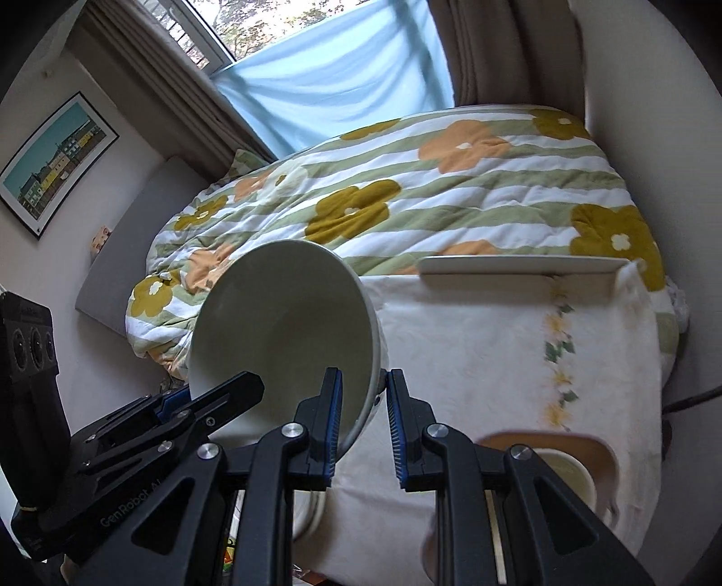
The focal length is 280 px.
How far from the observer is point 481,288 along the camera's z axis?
0.282 m

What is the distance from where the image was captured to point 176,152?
45.67 inches

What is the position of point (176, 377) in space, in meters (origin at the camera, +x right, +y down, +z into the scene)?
(-0.642, 0.240, 0.765)

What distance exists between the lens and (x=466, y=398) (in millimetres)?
239

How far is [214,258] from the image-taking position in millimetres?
918

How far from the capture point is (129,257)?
948 mm

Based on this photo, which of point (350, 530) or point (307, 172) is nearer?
point (350, 530)

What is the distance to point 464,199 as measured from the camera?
23.01 inches

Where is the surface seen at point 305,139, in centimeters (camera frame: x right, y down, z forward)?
(-32.0, -91.5, 128.1)

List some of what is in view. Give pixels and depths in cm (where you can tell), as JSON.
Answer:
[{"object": "cup", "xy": [560, 469]}, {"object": "bowl", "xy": [289, 325], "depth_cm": 15.6}]

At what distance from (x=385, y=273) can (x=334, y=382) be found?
0.472 meters

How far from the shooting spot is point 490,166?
604mm

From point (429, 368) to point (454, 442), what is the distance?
0.205 metres

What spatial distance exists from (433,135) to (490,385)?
0.810 metres

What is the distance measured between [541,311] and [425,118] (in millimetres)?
868

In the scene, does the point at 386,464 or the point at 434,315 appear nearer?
the point at 386,464

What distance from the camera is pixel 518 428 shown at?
204 mm
